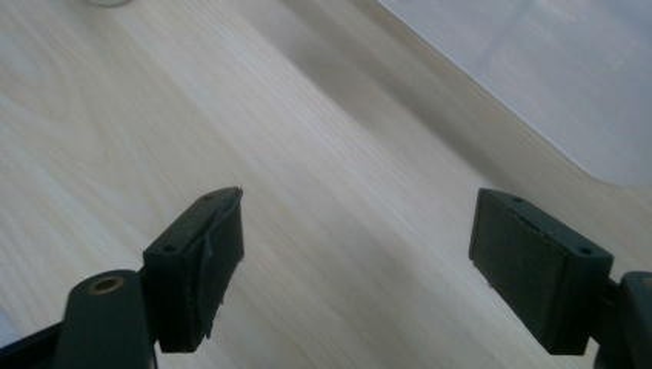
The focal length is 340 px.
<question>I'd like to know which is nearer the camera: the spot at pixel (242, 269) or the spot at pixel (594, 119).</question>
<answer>The spot at pixel (242, 269)</answer>
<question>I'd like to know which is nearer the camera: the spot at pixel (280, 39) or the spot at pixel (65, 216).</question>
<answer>The spot at pixel (65, 216)</answer>
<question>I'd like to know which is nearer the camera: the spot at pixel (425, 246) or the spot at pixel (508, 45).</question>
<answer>The spot at pixel (425, 246)</answer>
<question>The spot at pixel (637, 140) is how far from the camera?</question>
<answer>155mm</answer>
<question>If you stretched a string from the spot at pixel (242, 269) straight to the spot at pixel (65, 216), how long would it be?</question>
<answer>78mm</answer>
